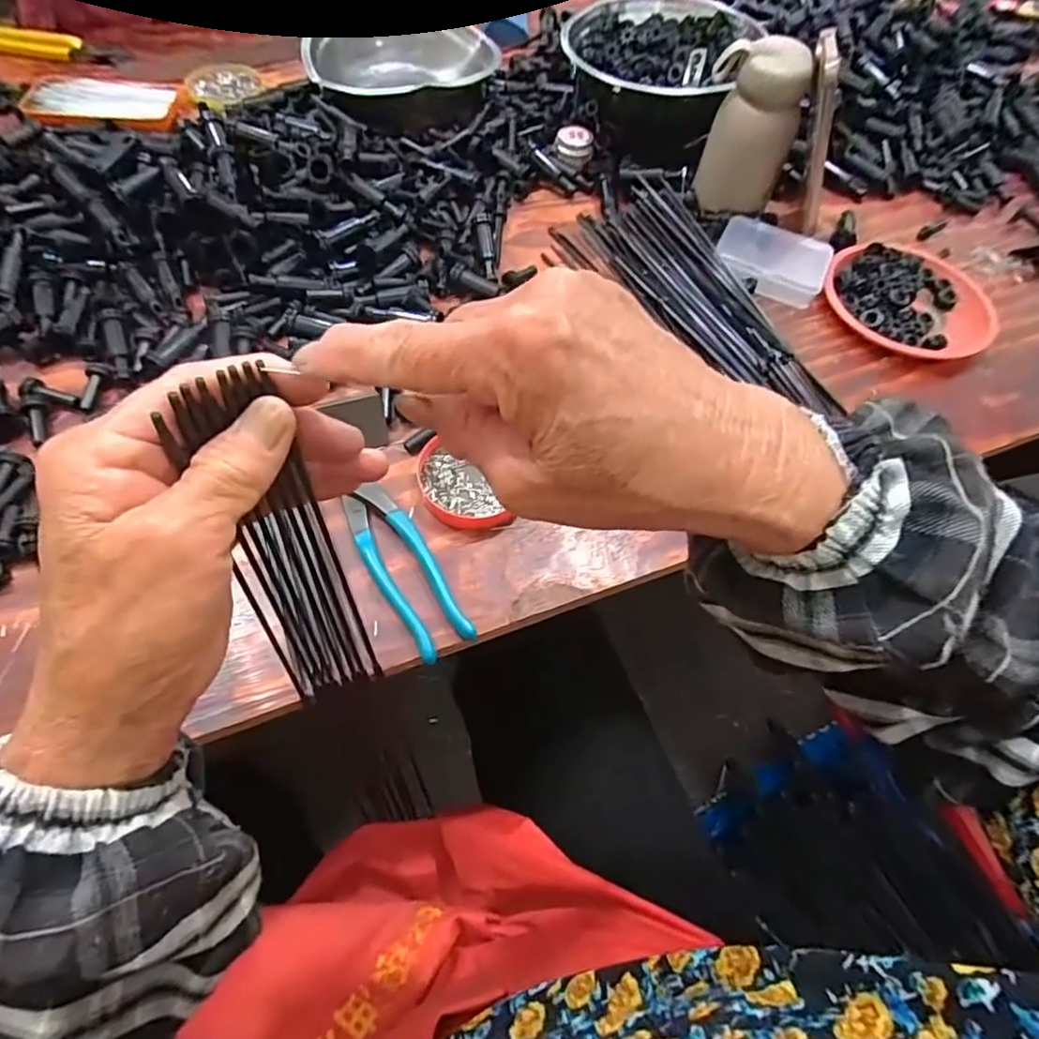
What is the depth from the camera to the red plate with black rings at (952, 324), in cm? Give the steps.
Edges: (828, 269), (998, 333)
True span across the line of sight ≈ 17.3 cm
Span in pixels = √((998 − 828)² + (333 − 269)²) = 182 px
Focal length ≈ 610 px
Distance from the camera = focal length × true span ÷ span in pixels = 610 × 17.3 ÷ 182 = 58.0 cm
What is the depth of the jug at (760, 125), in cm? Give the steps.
Edges: (772, 36), (740, 215)
True span across the line of sight ≈ 17.2 cm
Span in pixels = √((772 − 740)² + (215 − 36)²) = 182 px
Distance from the camera = focal length × true span ÷ span in pixels = 610 × 17.2 ÷ 182 = 57.6 cm
